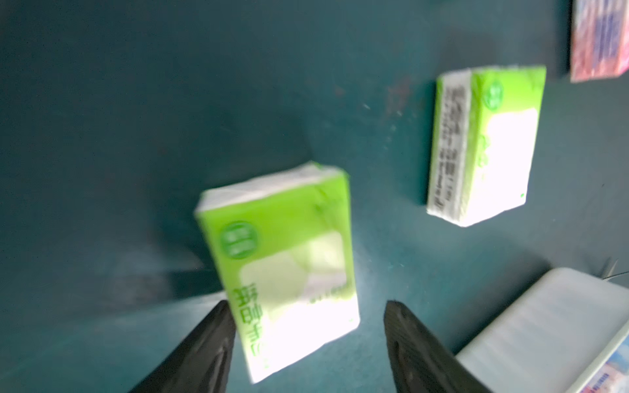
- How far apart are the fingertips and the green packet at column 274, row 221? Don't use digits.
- five centimetres
